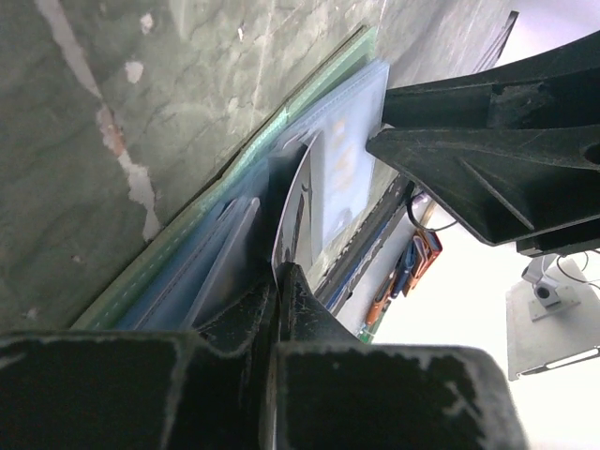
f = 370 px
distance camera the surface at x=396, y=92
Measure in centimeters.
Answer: 16.5 cm
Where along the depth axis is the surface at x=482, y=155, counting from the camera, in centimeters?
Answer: 14.8 cm
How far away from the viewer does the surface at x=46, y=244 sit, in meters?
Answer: 0.069 m
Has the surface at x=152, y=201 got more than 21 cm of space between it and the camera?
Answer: No
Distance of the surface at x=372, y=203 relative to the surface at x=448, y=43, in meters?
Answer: 0.132 m
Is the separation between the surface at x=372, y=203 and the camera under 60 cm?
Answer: Yes
